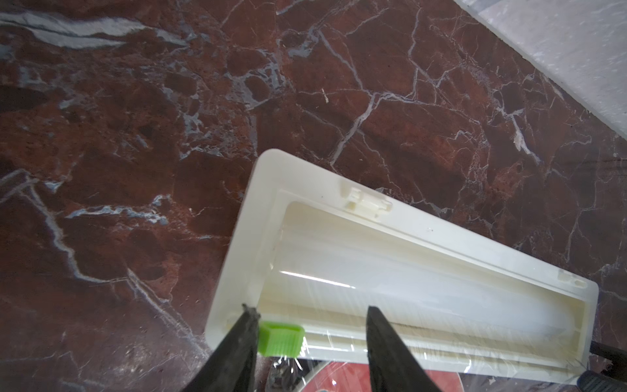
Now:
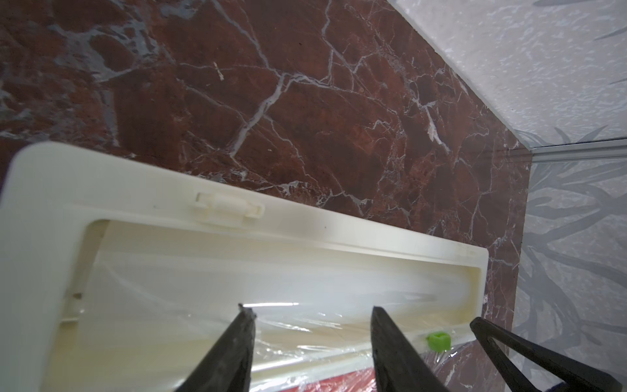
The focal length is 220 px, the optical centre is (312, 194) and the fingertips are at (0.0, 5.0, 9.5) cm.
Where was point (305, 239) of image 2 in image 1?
[415, 238]
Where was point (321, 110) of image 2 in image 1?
[405, 124]
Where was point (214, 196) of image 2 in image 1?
[361, 194]
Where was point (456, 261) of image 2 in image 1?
[556, 287]
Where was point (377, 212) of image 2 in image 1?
[458, 221]
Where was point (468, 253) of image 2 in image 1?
[573, 282]
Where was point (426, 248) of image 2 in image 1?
[524, 266]
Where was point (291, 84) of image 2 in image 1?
[380, 102]
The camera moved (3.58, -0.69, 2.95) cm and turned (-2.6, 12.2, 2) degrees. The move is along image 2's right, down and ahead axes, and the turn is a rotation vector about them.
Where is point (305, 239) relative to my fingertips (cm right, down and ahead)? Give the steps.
Same point in image 1: (415, 238)
Lens distortion: small
Without the rotation = (415, 238) rotated by (2.6, -12.2, -2) degrees = (363, 222)
Parallax in x = 363 - 305 = 58 px
Pixels from centre = 363 - 312 = 51 px
Depth = (focal length * move right - pixels from centre * move ahead) / parallax = (220 * 3.58 - 51 * 2.95) / 58 = (787.6 - 150.45) / 58 = 637.15 / 58 = 11.0 cm
Right of the camera ≈ -0.3 cm
Down from the camera ≈ 2.1 cm
From the fingertips = (right, down, depth) - fingertips = (-0.3, 2.1, 11.0) - (0.0, 5.0, 9.5) = (-0.3, -2.9, 1.5) cm
Between the fingers? no
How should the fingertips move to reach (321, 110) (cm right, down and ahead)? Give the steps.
Same point in image 1: (405, 124)
Lens distortion: small
Without the rotation = (405, 124) rotated by (2.6, -12.2, -2) degrees = (352, 115)
Parallax in x = 352 - 321 = 31 px
Pixels from centre = 352 - 312 = 40 px
Depth = (focal length * move right - pixels from centre * move ahead) / parallax = (220 * 3.58 - 40 * 2.95) / 31 = (787.6 - 118) / 31 = 669.6 / 31 = 21.6 cm
Right of the camera ≈ 0.9 cm
Down from the camera ≈ -7.7 cm
From the fingertips = (right, down, depth) - fingertips = (0.9, -7.7, 21.6) - (0.0, 5.0, 9.5) = (0.9, -12.7, 12.1) cm
Between the fingers? no
